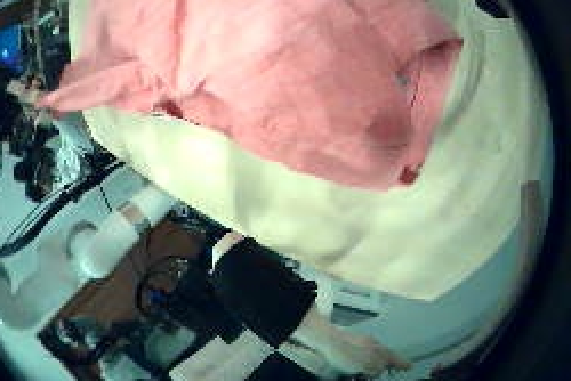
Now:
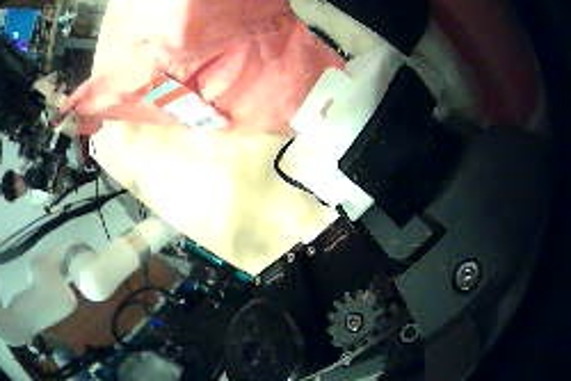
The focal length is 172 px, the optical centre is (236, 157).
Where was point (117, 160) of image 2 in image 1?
[109, 135]
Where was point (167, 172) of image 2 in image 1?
[146, 134]
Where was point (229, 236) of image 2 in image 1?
[220, 196]
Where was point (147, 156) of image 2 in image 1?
[127, 122]
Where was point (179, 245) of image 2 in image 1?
[184, 212]
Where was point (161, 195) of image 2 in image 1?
[149, 160]
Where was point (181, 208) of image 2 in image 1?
[169, 171]
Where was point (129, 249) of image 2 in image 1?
[126, 222]
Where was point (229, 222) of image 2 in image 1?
[215, 180]
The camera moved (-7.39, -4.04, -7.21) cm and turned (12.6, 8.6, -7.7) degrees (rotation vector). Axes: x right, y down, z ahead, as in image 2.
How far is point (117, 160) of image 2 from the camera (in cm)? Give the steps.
In image 1: (109, 135)
Lens distortion: too large to triangulate
Depth: about 47.1 cm
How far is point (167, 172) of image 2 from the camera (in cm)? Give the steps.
In image 1: (146, 134)
Lens distortion: too large to triangulate
Depth: about 38.2 cm
